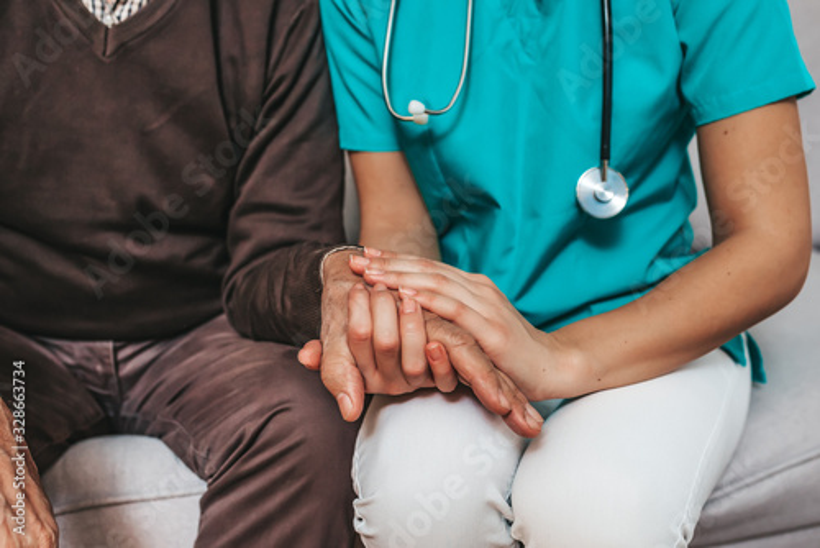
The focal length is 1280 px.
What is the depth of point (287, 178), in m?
1.227
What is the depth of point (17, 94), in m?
1.182
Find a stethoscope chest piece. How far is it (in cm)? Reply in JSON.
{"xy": [602, 192], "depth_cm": 107.6}
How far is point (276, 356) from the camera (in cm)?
118.0
